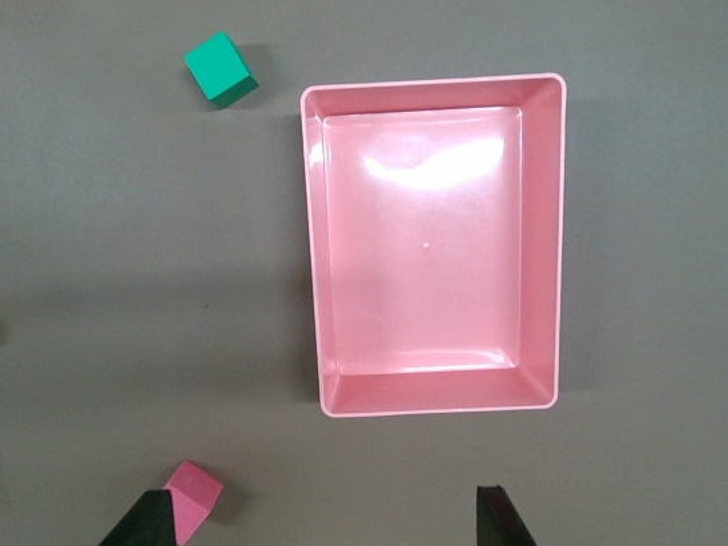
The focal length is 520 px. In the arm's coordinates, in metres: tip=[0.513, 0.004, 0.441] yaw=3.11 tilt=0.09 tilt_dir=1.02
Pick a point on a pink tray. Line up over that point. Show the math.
Pink tray: pixel (545, 253)
Spot straight below the gripper: (363, 285)
Offset right in the picture ≈ 0.188 m
Offset up in the picture ≈ 0.041 m
Picture right, in the arm's axes = (cos(yaw), sin(yaw)) = (cos(3.11), sin(3.11)) = (-1.000, 0.032)
Picture up, in the arm's axes = (-sin(yaw), cos(yaw)) = (-0.032, -1.000)
Move = offset right × picture right + offset up × picture up = 0.188 × (-1.000, 0.032) + 0.041 × (-0.032, -1.000) = (-0.189, -0.035) m
Target = tip + move = (0.513, 0.004) + (-0.189, -0.035) = (0.324, -0.031) m
Distance to move = √((-0.189)² + (-0.035)²) = 0.192 m
Lined up already (within 0.02 m)? 0.192 ≥ 0.02, so no
